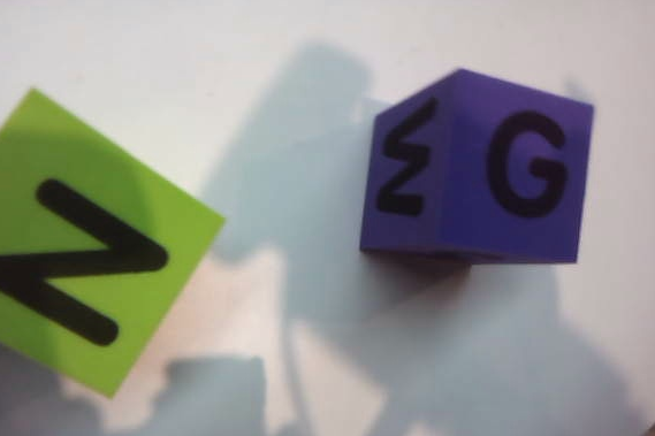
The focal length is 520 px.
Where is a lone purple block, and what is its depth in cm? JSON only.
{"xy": [478, 167], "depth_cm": 14.9}
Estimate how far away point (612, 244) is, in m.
0.23
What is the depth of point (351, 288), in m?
0.19
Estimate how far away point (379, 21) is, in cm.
19.3
